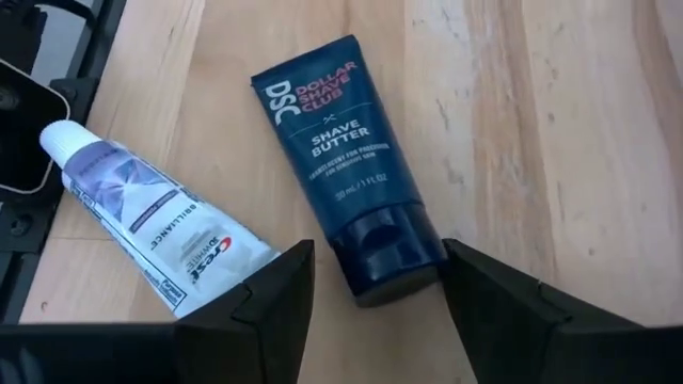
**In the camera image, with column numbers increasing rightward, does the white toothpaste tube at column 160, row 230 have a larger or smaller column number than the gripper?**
smaller

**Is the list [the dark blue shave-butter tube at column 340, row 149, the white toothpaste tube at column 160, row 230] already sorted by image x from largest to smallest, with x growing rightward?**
yes

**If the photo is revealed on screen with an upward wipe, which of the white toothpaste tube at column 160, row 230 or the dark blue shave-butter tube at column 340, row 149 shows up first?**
the white toothpaste tube

